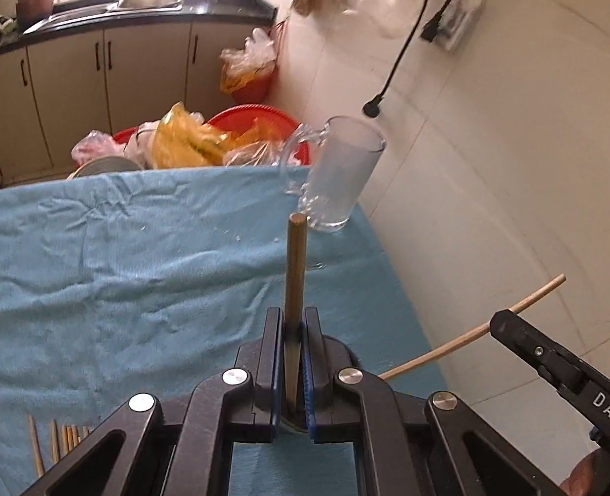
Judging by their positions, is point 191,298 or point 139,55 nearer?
point 191,298

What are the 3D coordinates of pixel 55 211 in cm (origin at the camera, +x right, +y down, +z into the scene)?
(-35.4, -4.9, 32.2)

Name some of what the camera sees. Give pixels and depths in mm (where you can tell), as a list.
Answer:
- red basin (269, 113): 787 mm
- brown chopstick (296, 265)
- white tiled wall (517, 156): 327 mm
- wrinkled blue towel (123, 255): 325 mm
- bench (49, 285): 266 mm
- clear glass mug (340, 176)

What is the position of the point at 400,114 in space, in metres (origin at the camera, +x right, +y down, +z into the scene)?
(0.186, -0.254, 0.524)

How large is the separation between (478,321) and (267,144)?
2.132 ft

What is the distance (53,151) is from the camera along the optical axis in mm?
1049

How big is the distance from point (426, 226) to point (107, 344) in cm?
51.4

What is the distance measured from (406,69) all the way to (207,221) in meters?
0.449

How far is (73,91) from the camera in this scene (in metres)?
0.881

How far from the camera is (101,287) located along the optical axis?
0.955ft

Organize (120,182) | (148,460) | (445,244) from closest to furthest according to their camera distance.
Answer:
(148,460) < (120,182) < (445,244)

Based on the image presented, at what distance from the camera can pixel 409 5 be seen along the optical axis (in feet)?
1.256

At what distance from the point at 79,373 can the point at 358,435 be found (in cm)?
30.7

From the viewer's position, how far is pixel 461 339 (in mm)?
172

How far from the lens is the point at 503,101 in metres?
0.323

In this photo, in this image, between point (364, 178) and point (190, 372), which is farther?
point (364, 178)

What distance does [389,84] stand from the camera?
1.674 feet

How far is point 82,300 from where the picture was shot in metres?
0.273
